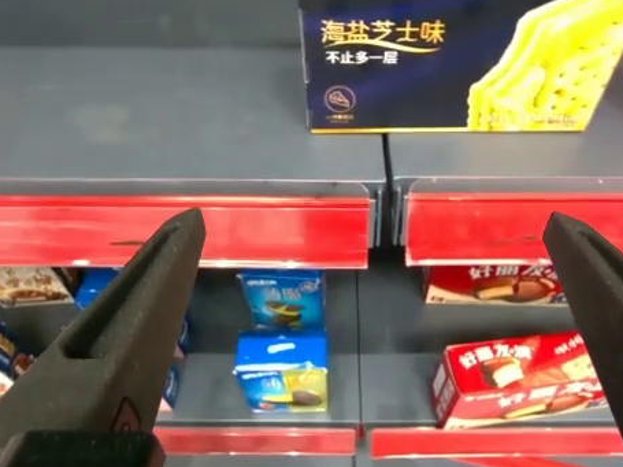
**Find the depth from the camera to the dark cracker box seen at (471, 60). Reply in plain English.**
The range from the camera to the dark cracker box seen at (471, 60) is 22 cm.

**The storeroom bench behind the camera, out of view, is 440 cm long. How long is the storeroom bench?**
440 cm

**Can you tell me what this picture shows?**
A gripper's dark fingers reach toward grey store shelves with red front strips, holding packaged snacks in blue, red and dark boxes.

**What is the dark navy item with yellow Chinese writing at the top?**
A box of crackers

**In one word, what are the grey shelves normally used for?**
Storage

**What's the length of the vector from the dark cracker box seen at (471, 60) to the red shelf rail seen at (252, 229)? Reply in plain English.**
The red shelf rail seen at (252, 229) lies at a distance from the dark cracker box seen at (471, 60) of about 14 cm.

